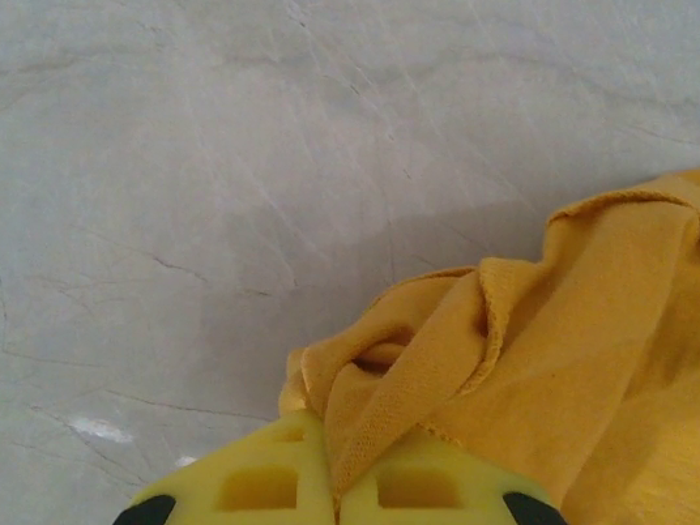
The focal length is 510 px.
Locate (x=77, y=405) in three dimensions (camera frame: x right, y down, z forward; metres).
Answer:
(-0.103, 0.054, 0.190)

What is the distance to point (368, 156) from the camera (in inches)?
7.98

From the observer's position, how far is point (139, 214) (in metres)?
0.19

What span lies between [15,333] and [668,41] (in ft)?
0.95

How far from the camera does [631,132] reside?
0.722 ft

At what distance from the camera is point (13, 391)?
0.19 metres

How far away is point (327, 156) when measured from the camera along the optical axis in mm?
200

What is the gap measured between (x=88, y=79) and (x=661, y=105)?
0.771 feet

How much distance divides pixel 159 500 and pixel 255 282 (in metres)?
0.14

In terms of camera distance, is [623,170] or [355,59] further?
[623,170]

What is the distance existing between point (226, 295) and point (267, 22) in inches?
4.20

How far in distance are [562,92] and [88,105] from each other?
0.620ft

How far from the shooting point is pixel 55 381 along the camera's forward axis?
0.619ft

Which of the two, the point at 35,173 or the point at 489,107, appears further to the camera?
the point at 489,107

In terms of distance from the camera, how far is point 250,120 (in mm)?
194

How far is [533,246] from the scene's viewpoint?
215 mm

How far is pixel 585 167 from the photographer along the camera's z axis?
21.8 centimetres

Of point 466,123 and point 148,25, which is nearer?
point 148,25

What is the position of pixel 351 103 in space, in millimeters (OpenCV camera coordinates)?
(1, -63, 200)

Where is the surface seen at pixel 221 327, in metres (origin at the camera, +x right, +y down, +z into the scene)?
(-0.050, 0.025, 0.197)

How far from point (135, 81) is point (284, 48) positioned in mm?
58
